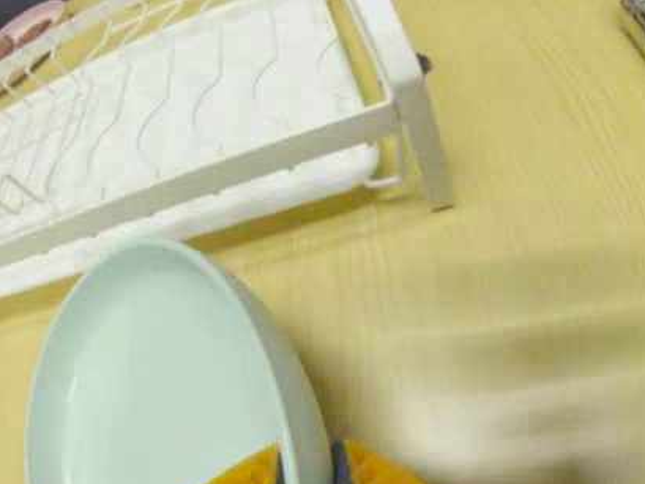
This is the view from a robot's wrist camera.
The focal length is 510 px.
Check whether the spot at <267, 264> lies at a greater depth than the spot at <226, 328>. Yes.
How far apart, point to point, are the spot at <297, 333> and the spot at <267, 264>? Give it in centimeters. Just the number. 4.7
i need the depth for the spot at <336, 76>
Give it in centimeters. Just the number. 30.8
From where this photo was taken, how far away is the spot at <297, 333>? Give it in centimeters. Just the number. 21.9
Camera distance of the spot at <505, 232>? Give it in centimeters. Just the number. 22.3
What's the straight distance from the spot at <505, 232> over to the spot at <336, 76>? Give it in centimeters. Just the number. 16.2
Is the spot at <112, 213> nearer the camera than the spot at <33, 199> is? Yes.
